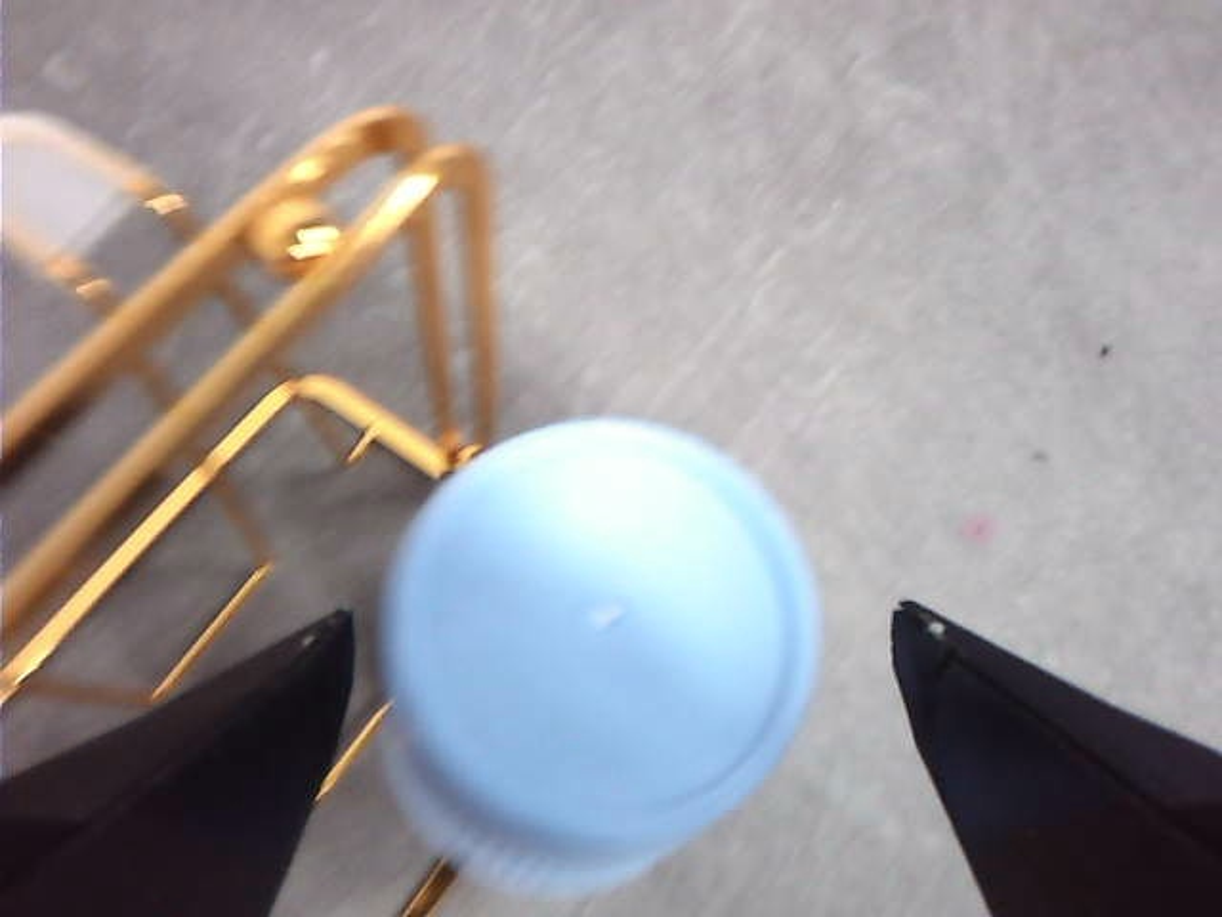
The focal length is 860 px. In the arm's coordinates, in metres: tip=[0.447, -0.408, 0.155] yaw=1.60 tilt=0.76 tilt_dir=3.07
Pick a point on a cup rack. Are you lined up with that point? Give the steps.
Cup rack: pixel (289, 213)
Where the gripper would land if it went straight down: (625, 635)
Error right in the image ≈ -0.064 m
Error up in the image ≈ 0.083 m
Image right, in the arm's axes = (cos(yaw), sin(yaw)) = (cos(1.60), sin(1.60)) = (-0.029, 1.000)
Image up, in the arm's axes = (-sin(yaw), cos(yaw)) = (-1.000, -0.029)
Move = error right × image right + error up × image up = -0.064 × (-0.029, 1.000) + 0.083 × (-1.000, -0.029) = (-0.081, -0.066) m
Target = tip + move = (0.447, -0.408) + (-0.081, -0.066) = (0.366, -0.474) m
Distance to move = √((-0.081)² + (-0.066)²) = 0.104 m
Lined up (within 0.02 m)? 0.104 ≥ 0.02, so no
